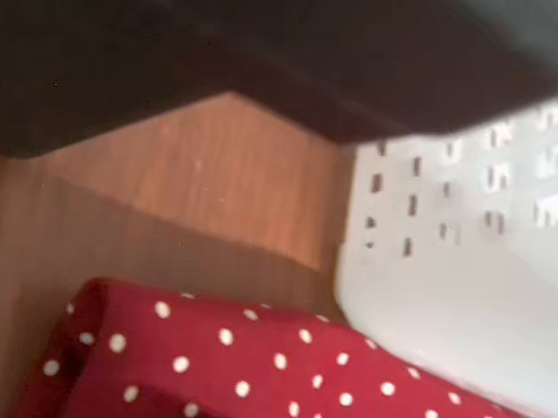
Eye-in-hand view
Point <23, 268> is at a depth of 5.0 in.
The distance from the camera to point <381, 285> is 6.6 in.
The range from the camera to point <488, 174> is 5.7 in.
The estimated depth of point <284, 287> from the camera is 7.2 in.
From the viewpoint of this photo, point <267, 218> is 7.1 in away.
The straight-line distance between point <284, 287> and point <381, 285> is 1.2 in.
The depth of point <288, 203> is 7.4 in.
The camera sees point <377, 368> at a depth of 6.6 in.
